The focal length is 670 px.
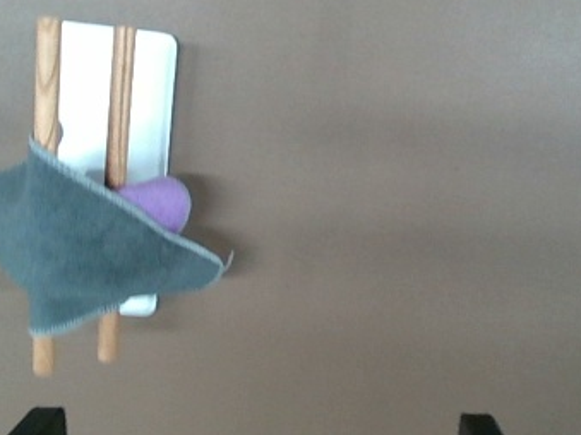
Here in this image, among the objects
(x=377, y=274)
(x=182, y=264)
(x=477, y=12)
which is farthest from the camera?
(x=377, y=274)

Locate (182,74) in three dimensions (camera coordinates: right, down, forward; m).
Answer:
(-0.089, -0.119, 0.550)

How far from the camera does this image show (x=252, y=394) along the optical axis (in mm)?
621

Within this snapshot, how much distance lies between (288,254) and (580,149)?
0.913 feet

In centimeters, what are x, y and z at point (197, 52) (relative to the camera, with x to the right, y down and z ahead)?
(-7.6, -13.7, 54.6)

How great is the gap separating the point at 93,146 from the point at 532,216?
0.391 metres

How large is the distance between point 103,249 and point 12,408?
0.822 feet

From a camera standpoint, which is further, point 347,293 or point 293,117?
point 347,293

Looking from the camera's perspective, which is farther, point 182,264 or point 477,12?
point 477,12

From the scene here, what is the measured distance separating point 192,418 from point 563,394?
14.04 inches

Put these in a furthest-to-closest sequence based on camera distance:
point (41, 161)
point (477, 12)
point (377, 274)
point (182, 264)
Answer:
point (377, 274), point (477, 12), point (182, 264), point (41, 161)

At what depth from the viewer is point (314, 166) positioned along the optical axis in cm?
57.5

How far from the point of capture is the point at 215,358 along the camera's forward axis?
61.0 cm

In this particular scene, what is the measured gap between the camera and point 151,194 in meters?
0.476

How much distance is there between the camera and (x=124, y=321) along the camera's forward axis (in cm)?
59.6

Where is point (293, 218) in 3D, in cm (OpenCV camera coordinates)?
(0.3, 0.0, 58.5)

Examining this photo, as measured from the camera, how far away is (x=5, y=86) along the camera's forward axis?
54.3cm

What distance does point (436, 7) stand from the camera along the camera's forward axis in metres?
0.551

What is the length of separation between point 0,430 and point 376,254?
37.6cm

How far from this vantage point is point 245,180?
574 mm

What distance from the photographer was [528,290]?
61.6 cm

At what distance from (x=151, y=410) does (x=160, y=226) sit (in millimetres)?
223

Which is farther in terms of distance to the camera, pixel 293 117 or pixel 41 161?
pixel 293 117
